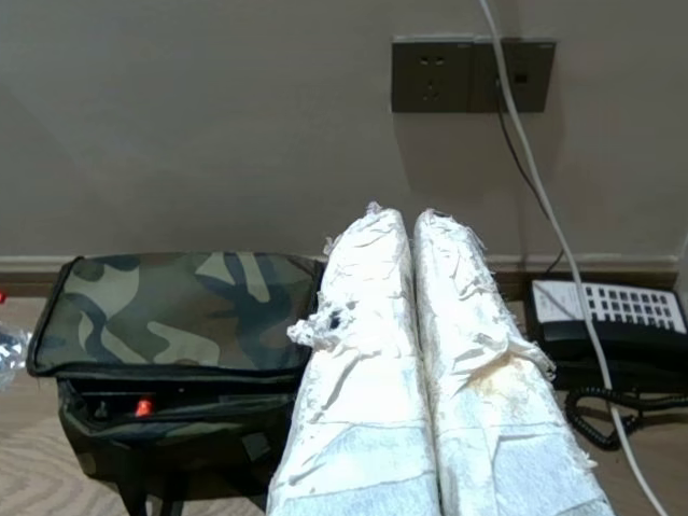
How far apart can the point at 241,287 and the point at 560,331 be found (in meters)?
0.412

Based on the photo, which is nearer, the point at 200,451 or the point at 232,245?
the point at 200,451

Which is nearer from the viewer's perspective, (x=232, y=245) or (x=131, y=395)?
(x=131, y=395)

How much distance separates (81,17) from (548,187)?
1.946 ft

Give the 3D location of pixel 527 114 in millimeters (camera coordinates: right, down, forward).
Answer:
(216, -168, 820)

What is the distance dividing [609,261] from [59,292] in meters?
0.734

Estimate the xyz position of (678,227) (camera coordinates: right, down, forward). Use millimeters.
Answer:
(456, -40, 940)

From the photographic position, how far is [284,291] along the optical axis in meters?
0.824

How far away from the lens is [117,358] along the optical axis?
30.30 inches

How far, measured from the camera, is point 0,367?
3.219 feet

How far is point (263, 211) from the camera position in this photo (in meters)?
0.953

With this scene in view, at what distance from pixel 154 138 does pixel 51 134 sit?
0.427 ft

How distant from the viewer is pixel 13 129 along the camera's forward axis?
0.873m

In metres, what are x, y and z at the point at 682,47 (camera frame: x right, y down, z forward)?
(0.367, -0.227, 0.753)

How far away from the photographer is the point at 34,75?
0.815 meters

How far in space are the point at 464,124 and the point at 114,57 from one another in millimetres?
412

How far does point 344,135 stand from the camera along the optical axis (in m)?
0.858

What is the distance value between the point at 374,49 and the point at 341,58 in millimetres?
38

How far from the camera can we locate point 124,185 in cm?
93.2

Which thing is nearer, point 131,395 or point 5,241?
point 131,395

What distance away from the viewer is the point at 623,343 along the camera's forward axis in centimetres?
87.5
